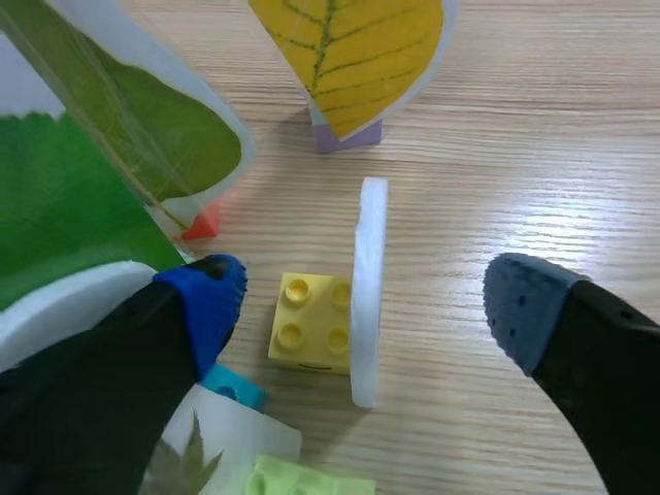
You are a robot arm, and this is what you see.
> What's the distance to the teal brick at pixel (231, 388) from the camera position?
Depth: 12.7cm.
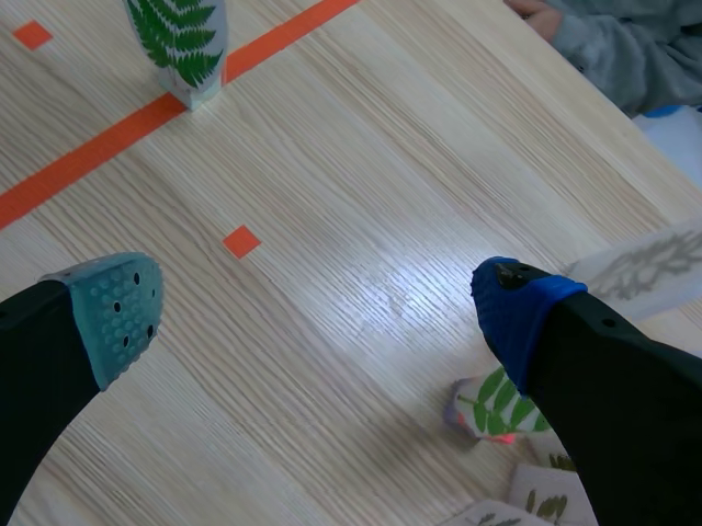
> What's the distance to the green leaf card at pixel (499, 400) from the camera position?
Depth: 26.0cm.
